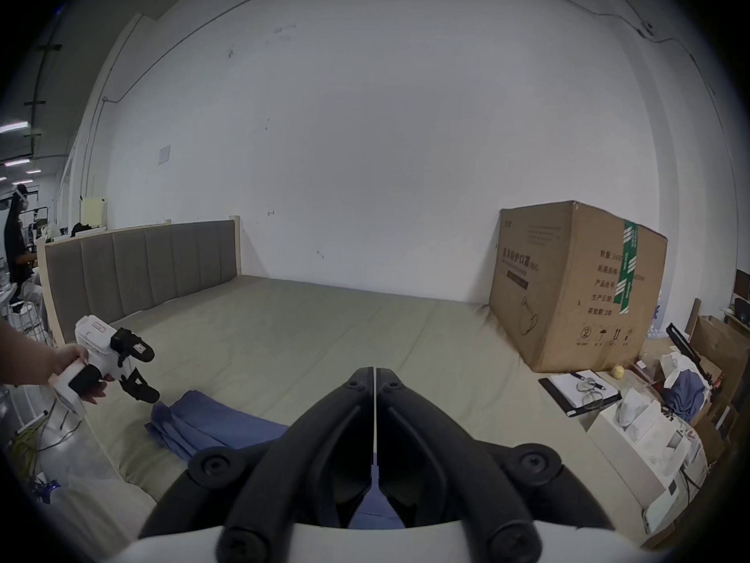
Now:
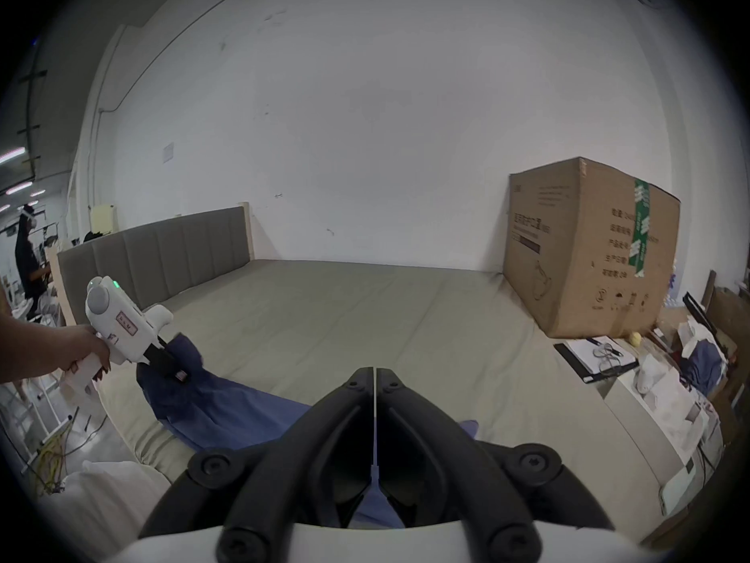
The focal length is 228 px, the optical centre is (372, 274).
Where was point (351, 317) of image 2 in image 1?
[340, 345]
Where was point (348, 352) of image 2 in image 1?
[337, 381]
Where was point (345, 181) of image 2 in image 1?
[340, 205]
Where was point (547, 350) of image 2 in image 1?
[532, 384]
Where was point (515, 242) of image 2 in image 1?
[503, 276]
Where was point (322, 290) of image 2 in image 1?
[310, 314]
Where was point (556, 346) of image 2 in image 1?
[540, 380]
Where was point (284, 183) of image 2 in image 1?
[279, 201]
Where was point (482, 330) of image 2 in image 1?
[468, 363]
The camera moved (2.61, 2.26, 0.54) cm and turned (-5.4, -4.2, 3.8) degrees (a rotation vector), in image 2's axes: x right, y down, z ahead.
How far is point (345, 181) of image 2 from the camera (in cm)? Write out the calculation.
Match in image 1: (340, 205)
Lens distortion: small
Corrected for the turn = (340, 205) rotated by (5.4, 4.2, -3.8) degrees = (351, 183)
Disparity in x = 351 − 345 = 6 px, too small to triangulate
Depth ≈ 111.5 cm
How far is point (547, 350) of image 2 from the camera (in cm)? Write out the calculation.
Match in image 1: (532, 384)
Lens distortion: too large to triangulate
Depth ≈ 45.2 cm
